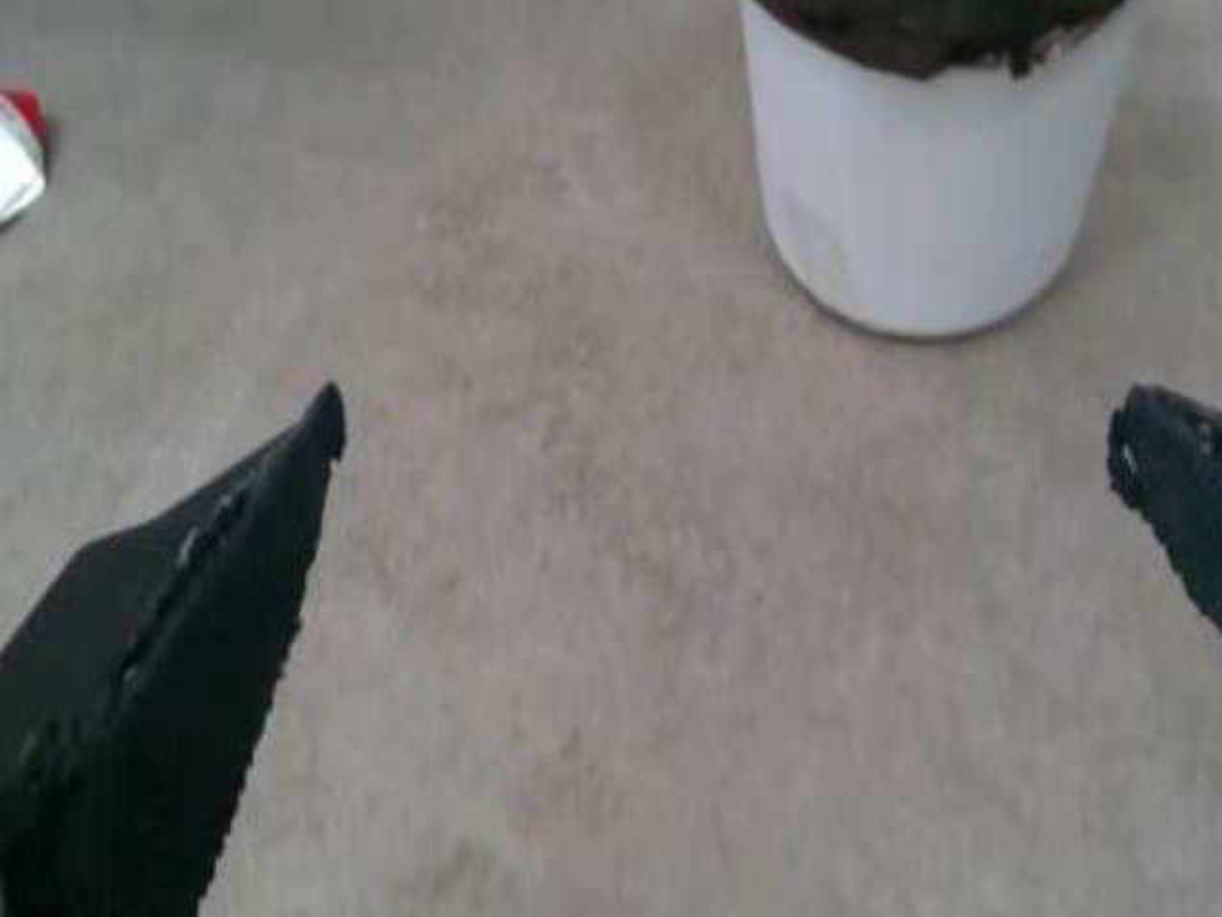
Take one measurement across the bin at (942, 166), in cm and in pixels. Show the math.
Actual size ≈ 19.6 cm
Edge pixels: (757, 165), (1100, 168)
Size in the image = √((1100 - 757)² + (168 - 165)²) = 343 px
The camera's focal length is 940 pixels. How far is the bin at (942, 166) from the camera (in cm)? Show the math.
Distance from the camera = focal length × actual size / size in the image = 940 × 19.6 / 343 = 53.7 cm
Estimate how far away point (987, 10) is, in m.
0.417
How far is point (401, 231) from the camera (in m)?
0.708
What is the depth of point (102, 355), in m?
0.684
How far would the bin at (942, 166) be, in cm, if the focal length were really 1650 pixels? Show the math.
Distance from the camera = focal length × actual size / size in the image = 1650 × 19.6 / 343 = 94.3 cm
